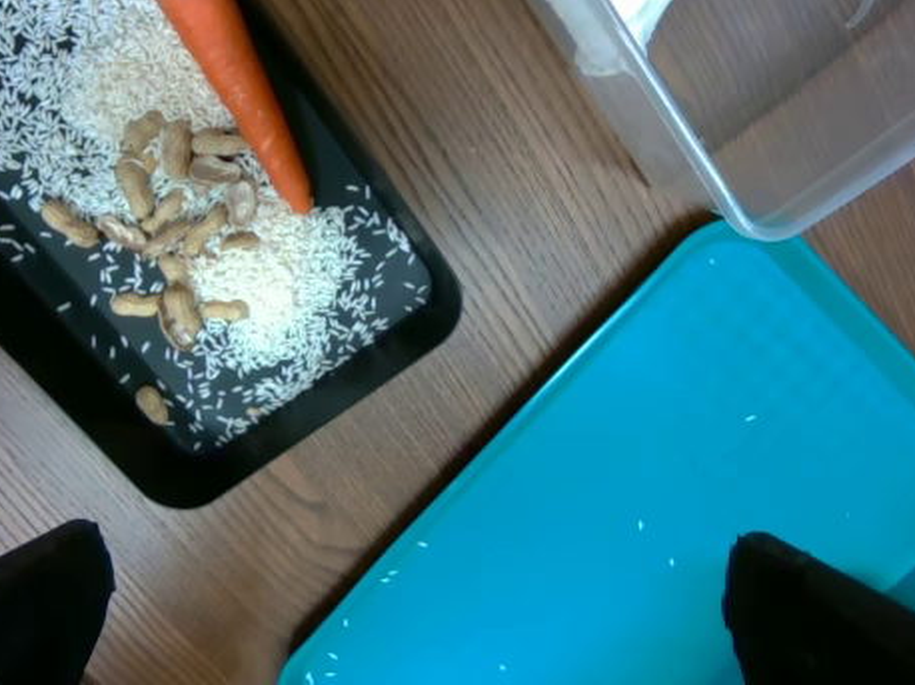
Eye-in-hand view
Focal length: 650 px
To point directly at the carrot at (228, 66), which way does the arm need to shift in the wrist camera view, upward or downward? up
How close are the fingertips to the black tray at (280, 436), distance-wise in cm? about 26.6 cm
Determine the axial distance between the fingertips and the tray itself at (718, 468). (Unit: cm) about 24.3 cm
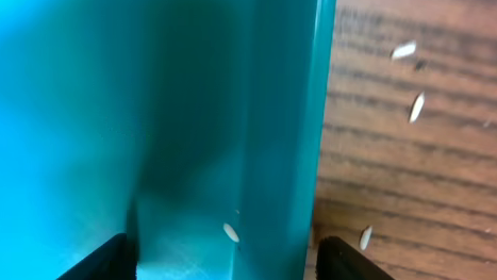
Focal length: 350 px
To point directly at the flat teal tray at (17, 97), which way does the arm need to shift in the wrist camera view, upward or downward? up
Determine the axial distance between the fingertips and the flat teal tray at (17, 97). (Unit: cm) about 1.8 cm
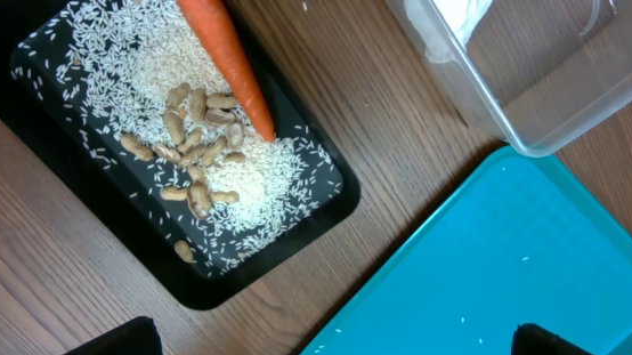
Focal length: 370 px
To point directly at the carrot at (227, 57), which way does the arm need to shift in the wrist camera view, upward or downward? up
Determine the axial distance between the fingertips and the black tray at (326, 208). (Unit: cm) about 24.0 cm
